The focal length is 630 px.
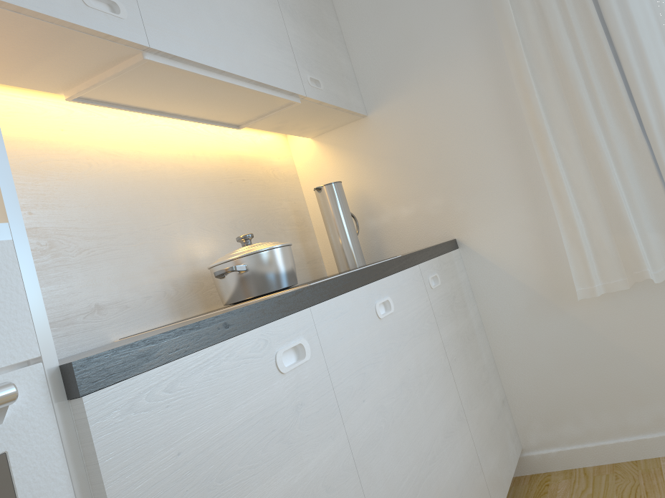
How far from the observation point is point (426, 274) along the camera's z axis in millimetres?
2048

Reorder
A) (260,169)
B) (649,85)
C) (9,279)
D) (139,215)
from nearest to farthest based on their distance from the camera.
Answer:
1. (9,279)
2. (139,215)
3. (649,85)
4. (260,169)

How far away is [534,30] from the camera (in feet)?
7.56

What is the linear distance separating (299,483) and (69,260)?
82cm

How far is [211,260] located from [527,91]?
1304mm

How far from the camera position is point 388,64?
2.60 m

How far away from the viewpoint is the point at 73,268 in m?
1.52

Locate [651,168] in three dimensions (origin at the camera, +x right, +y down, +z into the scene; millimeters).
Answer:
(1097, -278, 2176)

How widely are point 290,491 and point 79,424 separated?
0.42 metres

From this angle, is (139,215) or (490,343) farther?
(490,343)

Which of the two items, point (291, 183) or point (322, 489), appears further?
point (291, 183)

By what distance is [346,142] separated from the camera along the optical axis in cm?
270

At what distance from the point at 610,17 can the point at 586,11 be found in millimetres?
90

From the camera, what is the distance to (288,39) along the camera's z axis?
2.10 metres

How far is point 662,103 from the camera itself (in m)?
2.11

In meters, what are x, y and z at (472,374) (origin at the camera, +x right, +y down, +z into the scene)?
(0.48, 0.43, 2.19)

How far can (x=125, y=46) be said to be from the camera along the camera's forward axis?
1.33 meters

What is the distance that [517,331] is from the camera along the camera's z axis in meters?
2.49

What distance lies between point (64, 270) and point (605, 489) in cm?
187

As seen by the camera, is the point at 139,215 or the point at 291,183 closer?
the point at 139,215

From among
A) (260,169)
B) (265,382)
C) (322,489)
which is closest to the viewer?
(265,382)

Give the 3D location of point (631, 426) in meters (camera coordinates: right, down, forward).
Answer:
(1.09, 0.64, 2.36)

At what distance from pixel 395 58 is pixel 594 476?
1.75 meters
